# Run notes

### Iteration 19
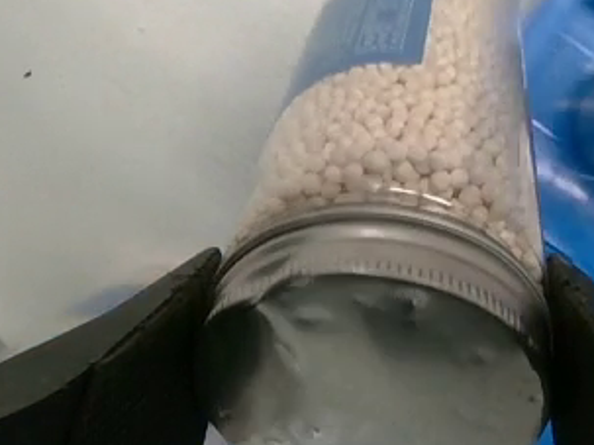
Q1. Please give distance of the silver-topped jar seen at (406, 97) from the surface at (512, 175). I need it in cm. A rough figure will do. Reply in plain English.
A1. That's roughly 2 cm.

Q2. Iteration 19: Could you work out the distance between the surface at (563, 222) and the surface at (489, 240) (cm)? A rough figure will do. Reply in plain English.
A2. About 25 cm apart.


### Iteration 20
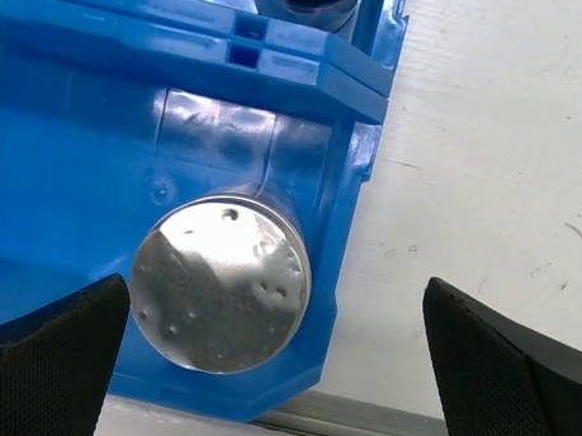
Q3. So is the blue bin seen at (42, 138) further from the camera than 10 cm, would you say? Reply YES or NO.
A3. YES

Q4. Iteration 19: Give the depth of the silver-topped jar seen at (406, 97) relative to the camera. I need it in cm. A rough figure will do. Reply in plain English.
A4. Estimated at 13 cm.

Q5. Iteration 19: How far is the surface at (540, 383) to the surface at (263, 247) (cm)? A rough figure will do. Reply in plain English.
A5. I get 4 cm.


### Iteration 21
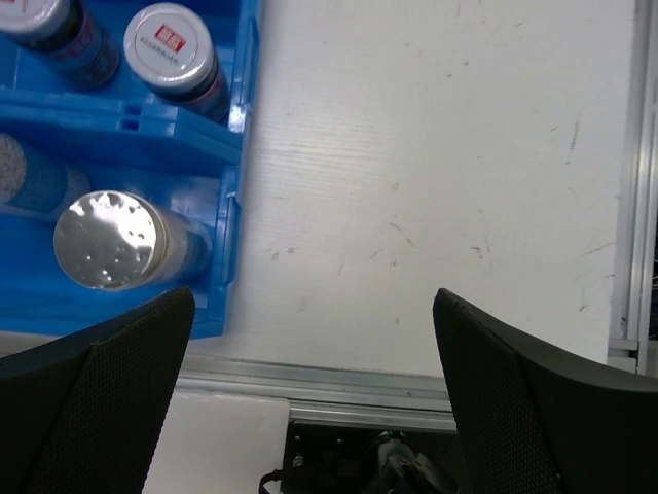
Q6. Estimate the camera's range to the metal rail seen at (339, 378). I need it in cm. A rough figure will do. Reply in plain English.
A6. Around 39 cm.

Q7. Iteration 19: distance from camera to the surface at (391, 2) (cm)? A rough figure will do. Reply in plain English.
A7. 16 cm or so.

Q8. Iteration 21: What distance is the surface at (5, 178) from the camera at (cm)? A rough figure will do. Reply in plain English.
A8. Roughly 27 cm from the viewpoint.

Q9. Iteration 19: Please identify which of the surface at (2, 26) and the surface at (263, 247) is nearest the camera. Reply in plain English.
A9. The surface at (263, 247) is in front.

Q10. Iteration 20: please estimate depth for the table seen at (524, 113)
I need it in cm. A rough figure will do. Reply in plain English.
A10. I'd estimate 30 cm.

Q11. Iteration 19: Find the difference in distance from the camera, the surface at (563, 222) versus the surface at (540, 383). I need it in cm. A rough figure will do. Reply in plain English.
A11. My estimate is 24 cm.

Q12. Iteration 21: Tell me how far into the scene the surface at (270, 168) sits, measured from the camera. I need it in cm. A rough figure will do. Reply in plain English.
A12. I'd say 38 cm.

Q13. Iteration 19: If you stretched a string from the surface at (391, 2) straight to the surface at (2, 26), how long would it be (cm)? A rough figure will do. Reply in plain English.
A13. Straight line: 27 cm.

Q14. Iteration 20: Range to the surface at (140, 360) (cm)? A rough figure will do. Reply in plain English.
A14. 22 cm, roughly.

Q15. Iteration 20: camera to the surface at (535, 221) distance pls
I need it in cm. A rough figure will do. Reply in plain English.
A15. About 31 cm.

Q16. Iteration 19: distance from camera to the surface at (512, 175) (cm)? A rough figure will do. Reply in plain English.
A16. I'd estimate 13 cm.

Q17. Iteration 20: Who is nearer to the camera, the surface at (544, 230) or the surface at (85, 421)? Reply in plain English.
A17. The nearer one is the surface at (85, 421).

